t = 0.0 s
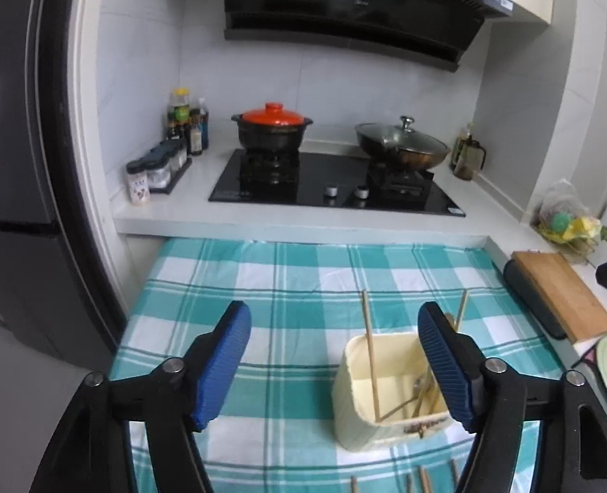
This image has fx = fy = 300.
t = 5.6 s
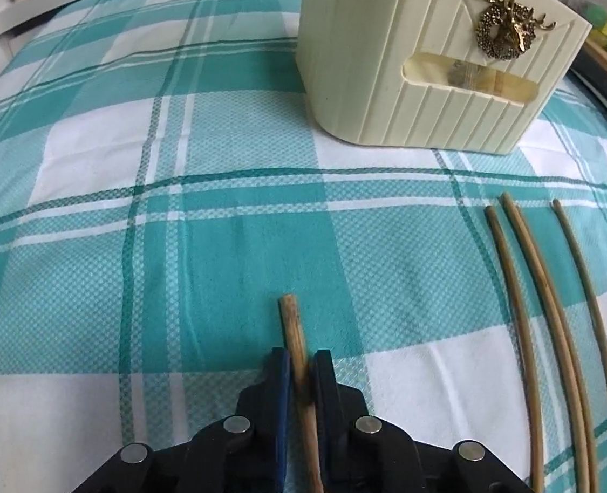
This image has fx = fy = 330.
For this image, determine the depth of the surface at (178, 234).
About 6 inches.

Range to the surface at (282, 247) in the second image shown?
About 6 inches.

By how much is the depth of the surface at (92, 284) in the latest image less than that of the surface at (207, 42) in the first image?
29 inches.

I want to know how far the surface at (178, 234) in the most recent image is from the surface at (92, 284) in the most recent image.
About 2 inches.

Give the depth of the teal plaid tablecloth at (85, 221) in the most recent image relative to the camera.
About 6 inches.

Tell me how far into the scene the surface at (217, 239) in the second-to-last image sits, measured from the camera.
About 27 inches.

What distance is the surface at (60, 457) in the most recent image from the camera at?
About 3 inches.

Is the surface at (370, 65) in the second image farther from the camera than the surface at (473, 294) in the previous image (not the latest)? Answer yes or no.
No.

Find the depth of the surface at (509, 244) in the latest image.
About 6 inches.

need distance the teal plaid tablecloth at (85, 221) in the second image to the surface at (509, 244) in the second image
About 9 inches.

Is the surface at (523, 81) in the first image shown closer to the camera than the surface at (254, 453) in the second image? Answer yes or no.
No.

